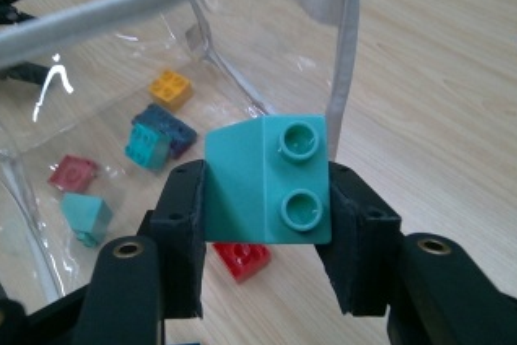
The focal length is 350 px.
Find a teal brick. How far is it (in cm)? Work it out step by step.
Pixel: (86, 212)
Edge pixels: (70, 226), (106, 205)
Size in pixels = √((106 − 70)² + (226 − 205)²) = 42 px
True size ≈ 3.1 cm
Depth = focal length × true size ÷ size in pixels = 350 × 3.1 ÷ 42 = 25.8 cm
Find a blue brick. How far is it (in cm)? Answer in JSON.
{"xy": [156, 117], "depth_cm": 34.1}
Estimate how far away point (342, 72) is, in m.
0.20
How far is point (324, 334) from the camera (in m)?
0.24
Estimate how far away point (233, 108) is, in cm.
35.1
